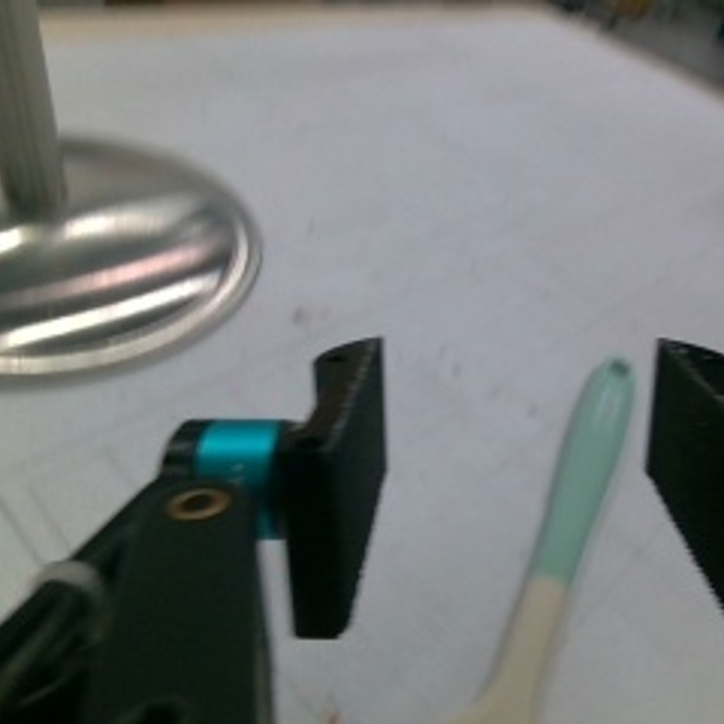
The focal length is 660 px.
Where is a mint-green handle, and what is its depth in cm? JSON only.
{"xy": [604, 405], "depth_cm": 24.3}
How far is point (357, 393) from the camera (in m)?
0.089
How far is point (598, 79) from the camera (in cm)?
55.8
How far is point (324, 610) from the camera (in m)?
0.080
